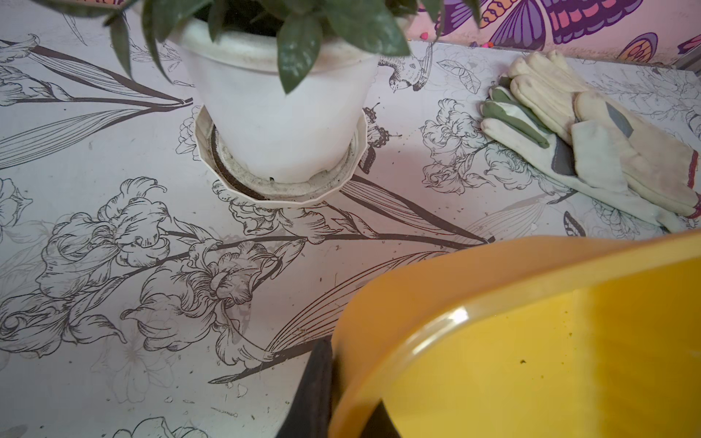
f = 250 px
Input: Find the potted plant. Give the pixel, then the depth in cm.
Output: x=280, y=113, 15 centimeters
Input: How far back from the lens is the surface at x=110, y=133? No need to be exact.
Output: about 24 centimeters
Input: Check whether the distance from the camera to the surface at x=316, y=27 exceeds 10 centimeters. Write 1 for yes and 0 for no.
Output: 0
